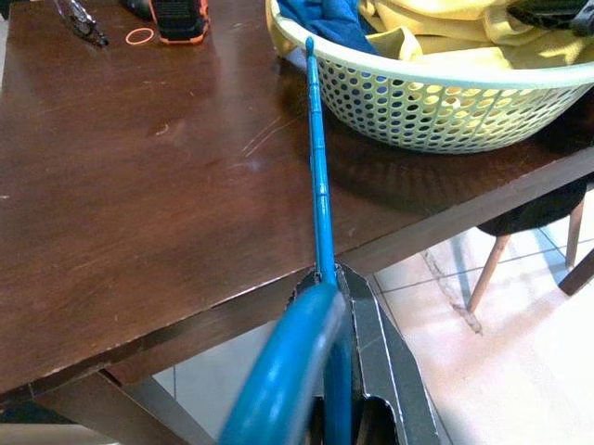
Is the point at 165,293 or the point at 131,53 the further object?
the point at 131,53

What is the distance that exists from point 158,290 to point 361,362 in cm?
17.2

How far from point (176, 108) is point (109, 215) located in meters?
0.134

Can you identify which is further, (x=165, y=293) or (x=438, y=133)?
(x=438, y=133)

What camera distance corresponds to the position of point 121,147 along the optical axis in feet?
1.007

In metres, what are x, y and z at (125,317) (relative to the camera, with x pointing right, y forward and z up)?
(-0.096, 0.205, -0.053)

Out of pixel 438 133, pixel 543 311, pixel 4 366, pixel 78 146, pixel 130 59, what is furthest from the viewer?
pixel 543 311

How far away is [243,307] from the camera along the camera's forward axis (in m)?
0.224

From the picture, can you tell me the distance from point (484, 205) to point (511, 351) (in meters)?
0.705

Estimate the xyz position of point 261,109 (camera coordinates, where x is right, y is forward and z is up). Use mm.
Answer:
(-36, 342, 100)

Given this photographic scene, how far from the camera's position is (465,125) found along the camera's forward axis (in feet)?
0.800

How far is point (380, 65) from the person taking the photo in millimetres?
218

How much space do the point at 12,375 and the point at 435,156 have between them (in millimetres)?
296

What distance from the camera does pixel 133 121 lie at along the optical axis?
0.333 metres

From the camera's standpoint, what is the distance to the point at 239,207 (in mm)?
258

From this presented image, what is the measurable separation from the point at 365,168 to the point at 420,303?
0.696 metres

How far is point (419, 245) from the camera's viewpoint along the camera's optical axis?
27.8cm

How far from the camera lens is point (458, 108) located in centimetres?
22.8

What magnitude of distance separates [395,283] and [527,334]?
0.309m

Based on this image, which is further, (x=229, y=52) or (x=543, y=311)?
(x=543, y=311)

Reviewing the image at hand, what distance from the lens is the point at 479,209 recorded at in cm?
27.9

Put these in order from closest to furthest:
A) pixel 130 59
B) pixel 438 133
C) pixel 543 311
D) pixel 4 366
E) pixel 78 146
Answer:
1. pixel 4 366
2. pixel 438 133
3. pixel 78 146
4. pixel 130 59
5. pixel 543 311

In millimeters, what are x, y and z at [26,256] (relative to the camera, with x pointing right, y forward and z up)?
(-172, 235, -23)
